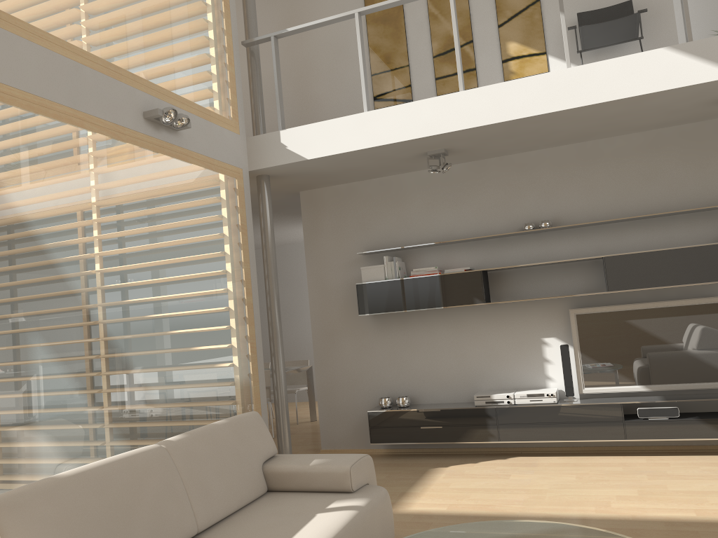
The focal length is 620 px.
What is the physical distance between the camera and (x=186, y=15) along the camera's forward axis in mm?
4839

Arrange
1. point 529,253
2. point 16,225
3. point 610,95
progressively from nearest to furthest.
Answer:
point 16,225
point 610,95
point 529,253

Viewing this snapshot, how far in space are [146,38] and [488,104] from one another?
252cm

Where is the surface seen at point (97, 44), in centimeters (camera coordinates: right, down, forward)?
(-163, -140, 388)

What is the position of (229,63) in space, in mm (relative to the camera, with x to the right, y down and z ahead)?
(-1115, -1774, 5359)

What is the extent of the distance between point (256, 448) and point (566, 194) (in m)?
3.61

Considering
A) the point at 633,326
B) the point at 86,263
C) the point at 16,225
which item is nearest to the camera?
the point at 16,225

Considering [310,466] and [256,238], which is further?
[256,238]

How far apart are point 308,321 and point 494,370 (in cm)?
532

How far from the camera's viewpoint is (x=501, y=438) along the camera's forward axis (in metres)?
5.36

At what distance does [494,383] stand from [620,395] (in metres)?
1.06

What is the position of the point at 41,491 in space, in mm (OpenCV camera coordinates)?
(-1132, 795, 2219)

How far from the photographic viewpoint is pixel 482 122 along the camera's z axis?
186 inches

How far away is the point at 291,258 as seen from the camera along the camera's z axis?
35.3 feet

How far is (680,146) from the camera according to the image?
5.23 m

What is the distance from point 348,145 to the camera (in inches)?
202

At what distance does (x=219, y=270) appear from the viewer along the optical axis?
486 cm

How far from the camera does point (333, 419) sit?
20.5 feet

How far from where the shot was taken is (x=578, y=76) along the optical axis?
4.49 m

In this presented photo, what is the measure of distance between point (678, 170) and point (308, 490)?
13.3 ft

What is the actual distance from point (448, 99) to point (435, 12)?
1.68m

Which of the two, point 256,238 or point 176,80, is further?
point 256,238

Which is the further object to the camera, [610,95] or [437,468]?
[437,468]
